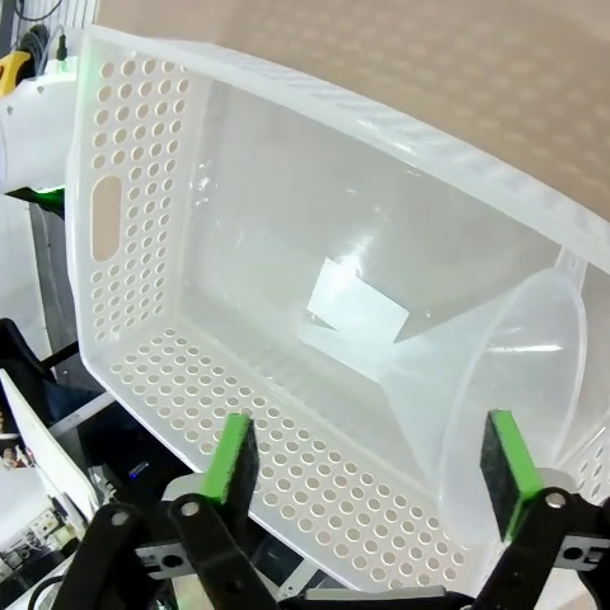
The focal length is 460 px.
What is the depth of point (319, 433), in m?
0.28
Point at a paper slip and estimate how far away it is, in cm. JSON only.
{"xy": [356, 310], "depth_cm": 23.3}
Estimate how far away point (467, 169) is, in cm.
11.0
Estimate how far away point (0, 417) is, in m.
1.36
